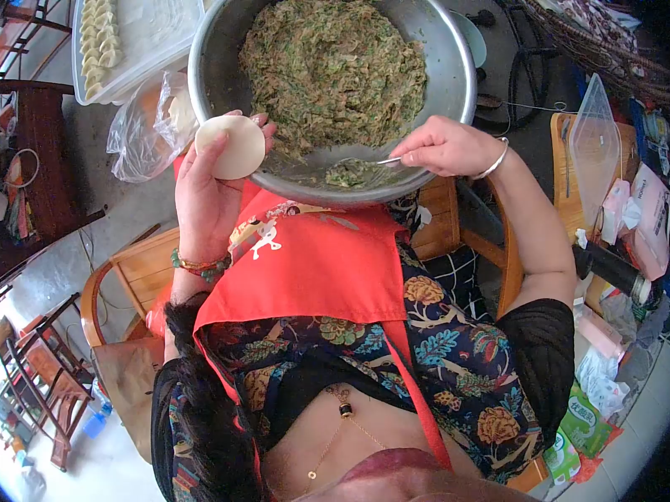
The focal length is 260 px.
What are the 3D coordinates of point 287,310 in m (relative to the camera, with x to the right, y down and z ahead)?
(-0.033, 0.042, 0.178)

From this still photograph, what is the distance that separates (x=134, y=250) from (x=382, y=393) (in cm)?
71.6

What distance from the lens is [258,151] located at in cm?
24.5

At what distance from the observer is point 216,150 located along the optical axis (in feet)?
0.701

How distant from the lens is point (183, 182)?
0.211 meters

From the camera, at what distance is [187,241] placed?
0.763 ft

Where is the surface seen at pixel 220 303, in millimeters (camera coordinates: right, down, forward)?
(-93, 43, 194)

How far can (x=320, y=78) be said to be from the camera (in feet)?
1.036

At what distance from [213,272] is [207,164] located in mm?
121

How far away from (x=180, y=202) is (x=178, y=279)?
0.103 metres

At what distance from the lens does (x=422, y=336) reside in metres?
0.192

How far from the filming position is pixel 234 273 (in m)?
0.230

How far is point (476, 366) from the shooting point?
171 millimetres

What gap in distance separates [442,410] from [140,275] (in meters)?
0.847

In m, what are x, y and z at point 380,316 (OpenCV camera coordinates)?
(0.037, 0.052, 0.200)

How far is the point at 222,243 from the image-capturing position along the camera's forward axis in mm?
264

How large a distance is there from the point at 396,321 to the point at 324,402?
0.279ft
